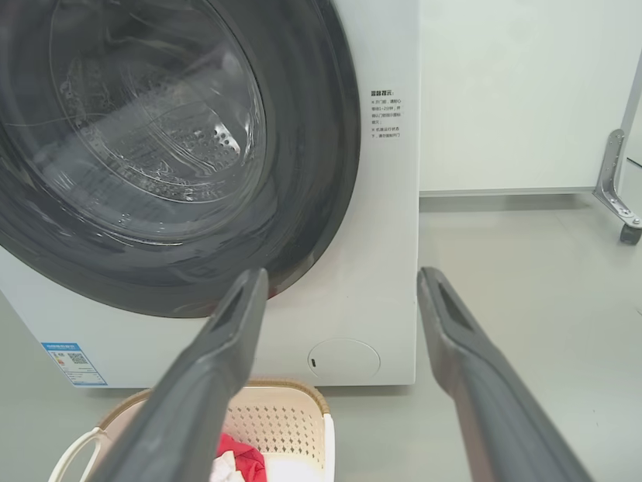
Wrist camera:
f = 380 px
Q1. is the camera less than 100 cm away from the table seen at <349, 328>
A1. This photo doesn't show any table.

